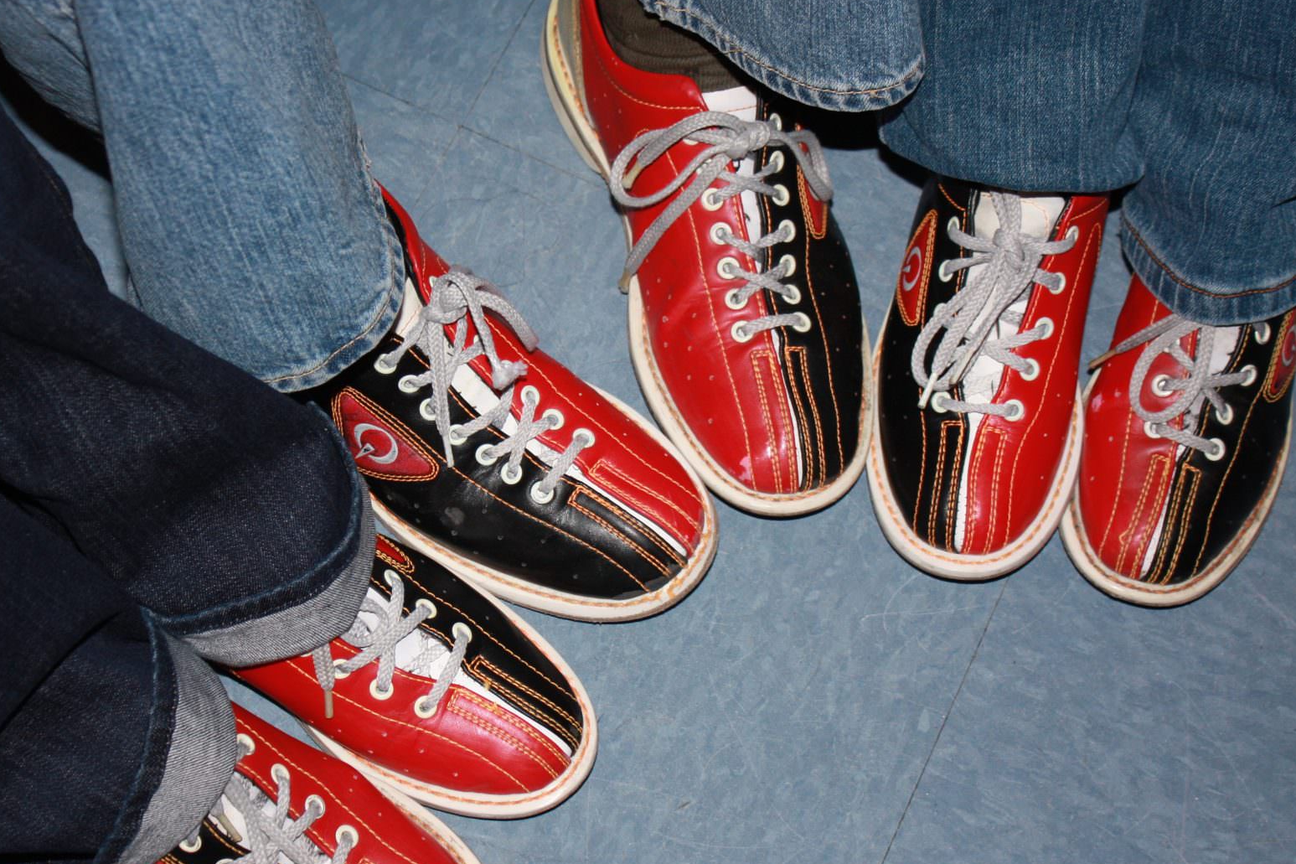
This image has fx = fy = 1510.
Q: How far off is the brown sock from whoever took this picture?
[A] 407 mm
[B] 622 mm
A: B
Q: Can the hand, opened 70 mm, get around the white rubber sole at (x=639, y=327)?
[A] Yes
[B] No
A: B
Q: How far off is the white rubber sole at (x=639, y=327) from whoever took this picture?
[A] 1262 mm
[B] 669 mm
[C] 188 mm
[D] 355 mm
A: B
